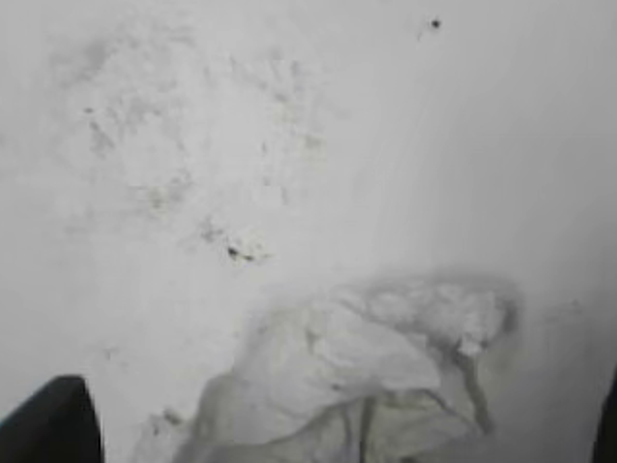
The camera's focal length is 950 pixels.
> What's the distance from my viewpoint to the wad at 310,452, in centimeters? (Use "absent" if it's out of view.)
16.2 centimeters
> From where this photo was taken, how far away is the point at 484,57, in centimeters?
17.9 centimeters
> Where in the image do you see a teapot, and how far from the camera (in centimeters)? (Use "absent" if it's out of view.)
absent
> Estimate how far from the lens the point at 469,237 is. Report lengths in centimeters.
17.7 centimeters
